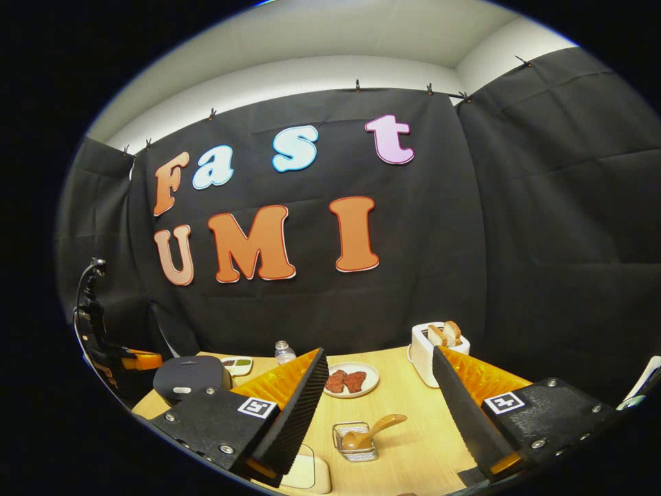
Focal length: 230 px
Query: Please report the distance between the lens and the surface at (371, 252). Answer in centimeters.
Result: The distance from the camera to the surface at (371, 252) is 81.4cm.
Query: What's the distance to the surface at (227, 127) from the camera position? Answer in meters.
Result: The camera sees the surface at (227, 127) at a depth of 0.829m.
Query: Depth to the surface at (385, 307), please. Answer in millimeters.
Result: Along the camera's viewing axis, the surface at (385, 307) is 821mm out.
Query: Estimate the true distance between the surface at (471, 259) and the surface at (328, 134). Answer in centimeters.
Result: The 3D distance between the surface at (471, 259) and the surface at (328, 134) comes to 85.4cm.
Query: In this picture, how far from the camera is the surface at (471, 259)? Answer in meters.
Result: The z-distance from the camera to the surface at (471, 259) is 0.785m.
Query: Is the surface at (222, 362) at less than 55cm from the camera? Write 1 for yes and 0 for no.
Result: 0
